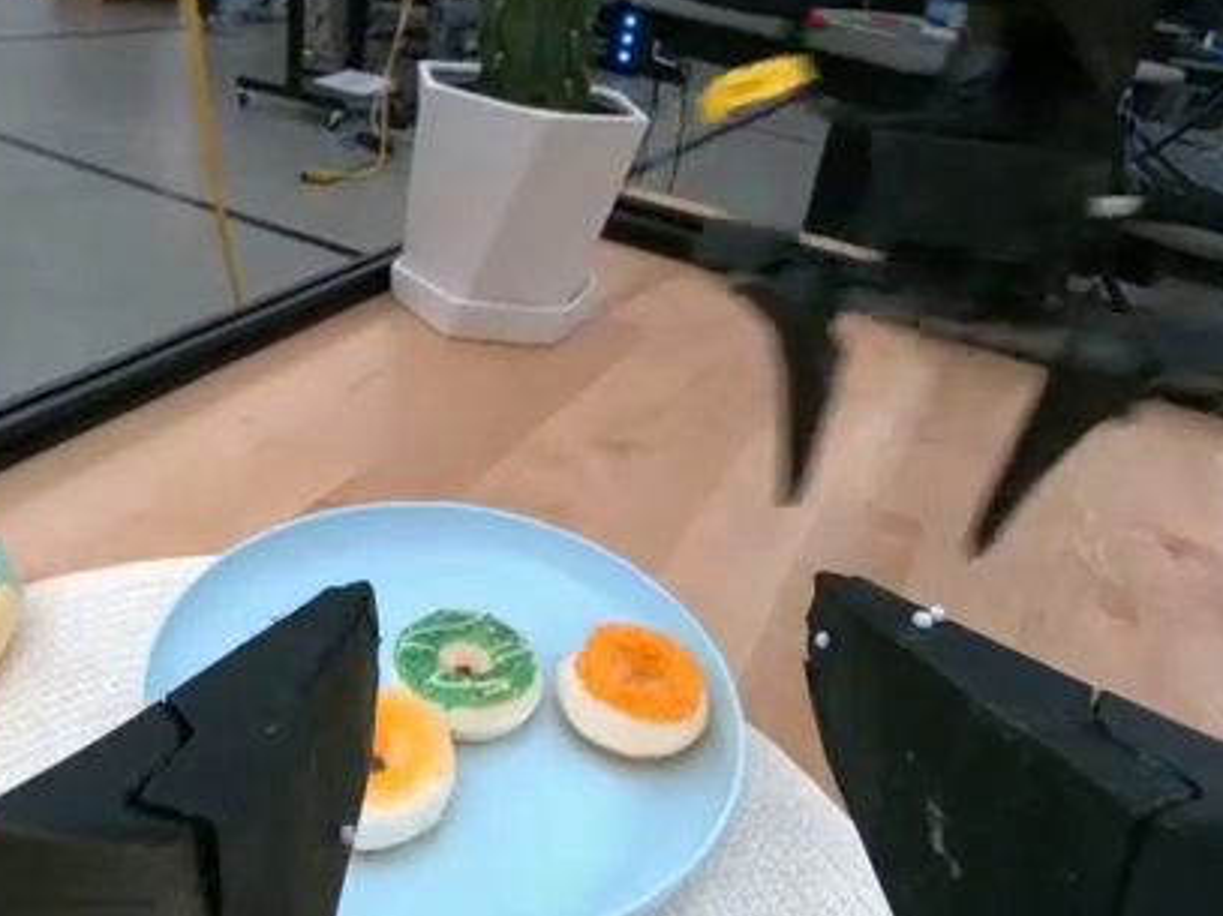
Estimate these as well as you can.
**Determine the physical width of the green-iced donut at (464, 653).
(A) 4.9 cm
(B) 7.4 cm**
A

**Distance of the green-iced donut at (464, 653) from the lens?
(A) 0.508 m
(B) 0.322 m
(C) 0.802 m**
B

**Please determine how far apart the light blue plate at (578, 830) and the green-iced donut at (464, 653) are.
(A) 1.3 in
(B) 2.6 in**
B

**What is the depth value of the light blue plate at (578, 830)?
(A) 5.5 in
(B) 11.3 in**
B

